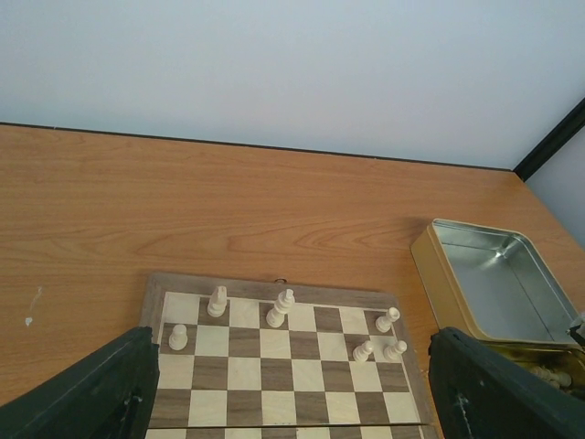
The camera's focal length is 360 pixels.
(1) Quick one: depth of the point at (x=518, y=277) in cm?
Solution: about 55.5 cm
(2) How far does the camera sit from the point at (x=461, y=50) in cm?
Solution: about 58.0 cm
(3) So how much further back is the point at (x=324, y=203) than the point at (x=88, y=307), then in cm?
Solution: about 20.6 cm
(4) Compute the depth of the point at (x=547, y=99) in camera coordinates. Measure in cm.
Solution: about 70.7 cm
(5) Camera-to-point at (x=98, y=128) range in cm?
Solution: about 54.2 cm
